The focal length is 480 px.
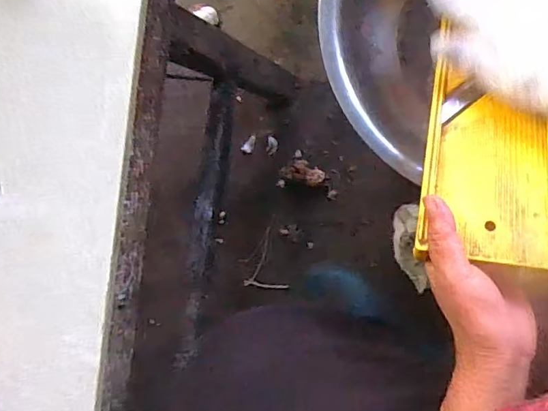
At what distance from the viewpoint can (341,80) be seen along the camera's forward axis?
0.425 meters

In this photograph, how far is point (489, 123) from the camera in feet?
1.178

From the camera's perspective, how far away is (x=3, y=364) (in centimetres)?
45.7

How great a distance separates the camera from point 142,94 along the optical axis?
16.27 inches

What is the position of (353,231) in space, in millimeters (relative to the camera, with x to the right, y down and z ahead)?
(129, 40, 771)

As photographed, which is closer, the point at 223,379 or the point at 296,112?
the point at 223,379

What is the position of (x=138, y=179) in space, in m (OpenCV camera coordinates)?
(-0.113, -0.024, 0.434)

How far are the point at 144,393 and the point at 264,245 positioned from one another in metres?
0.309

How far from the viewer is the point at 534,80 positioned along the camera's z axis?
32.0 cm

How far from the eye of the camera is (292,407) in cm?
76.6

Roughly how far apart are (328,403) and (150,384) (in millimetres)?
324

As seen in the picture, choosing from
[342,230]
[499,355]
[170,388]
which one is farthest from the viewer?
[342,230]

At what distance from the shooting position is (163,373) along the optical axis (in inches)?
23.26

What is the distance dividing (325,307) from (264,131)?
30.6 cm

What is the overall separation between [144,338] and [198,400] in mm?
140

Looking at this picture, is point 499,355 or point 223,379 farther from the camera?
point 223,379

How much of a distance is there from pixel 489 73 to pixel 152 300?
424mm

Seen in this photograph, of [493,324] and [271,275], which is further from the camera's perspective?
[271,275]

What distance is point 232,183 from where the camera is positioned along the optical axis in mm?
814

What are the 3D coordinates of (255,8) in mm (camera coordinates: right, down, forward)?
(-31, -334, 795)

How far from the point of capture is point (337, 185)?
77.3 cm

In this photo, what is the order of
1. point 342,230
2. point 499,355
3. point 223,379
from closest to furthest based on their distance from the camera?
point 499,355 < point 223,379 < point 342,230

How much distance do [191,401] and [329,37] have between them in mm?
468
